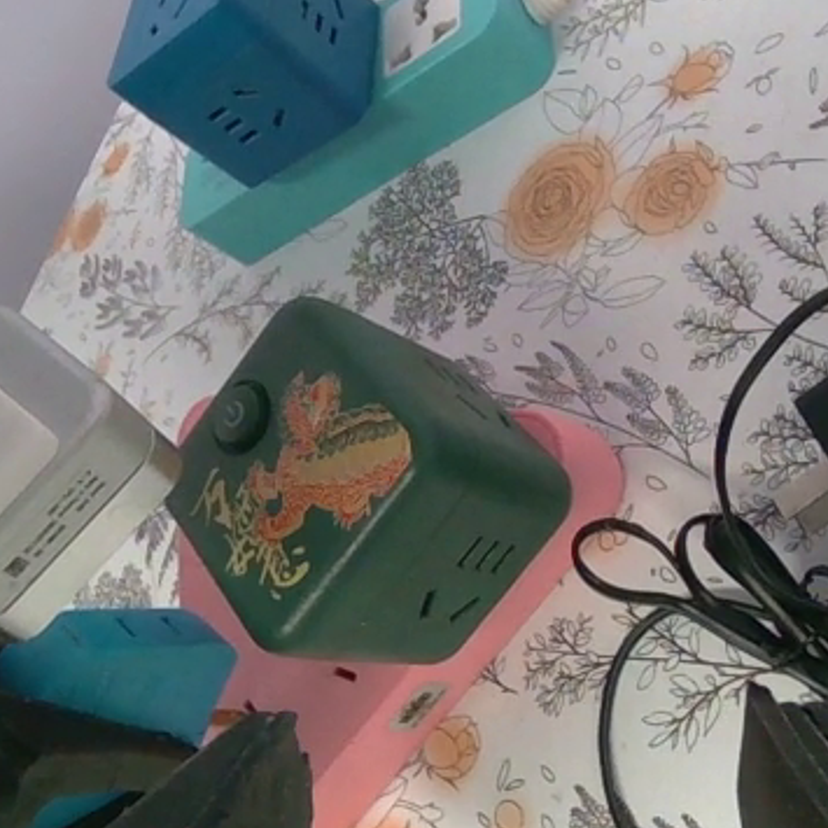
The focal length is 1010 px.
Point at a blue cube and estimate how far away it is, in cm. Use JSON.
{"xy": [248, 33], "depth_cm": 29.7}
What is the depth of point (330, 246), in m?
0.375
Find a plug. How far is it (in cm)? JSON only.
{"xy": [372, 495], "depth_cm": 18.3}
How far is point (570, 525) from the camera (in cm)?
24.0
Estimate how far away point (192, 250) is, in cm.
43.9
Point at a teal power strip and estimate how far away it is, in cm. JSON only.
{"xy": [460, 85], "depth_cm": 32.9}
